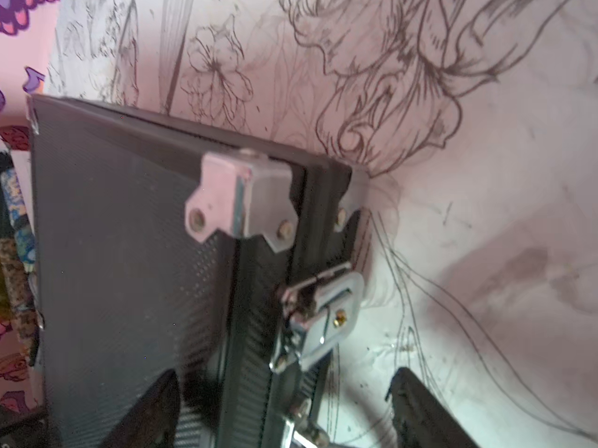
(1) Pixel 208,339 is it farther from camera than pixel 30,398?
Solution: No
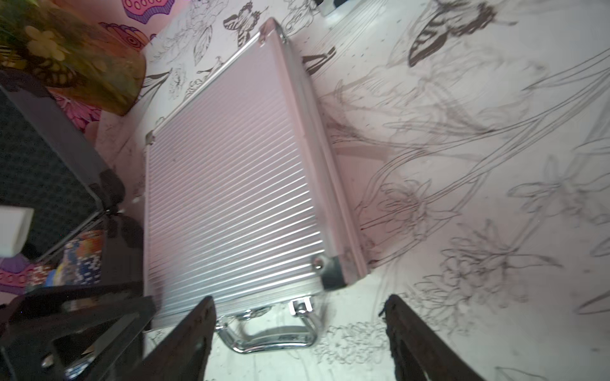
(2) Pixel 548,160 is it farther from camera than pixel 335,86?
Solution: No
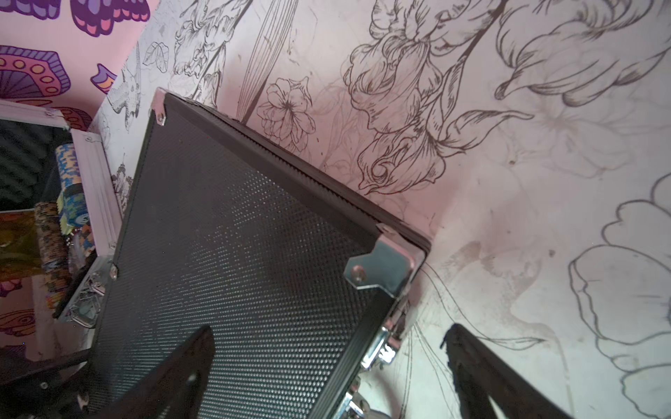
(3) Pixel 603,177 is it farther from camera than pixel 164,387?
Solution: Yes
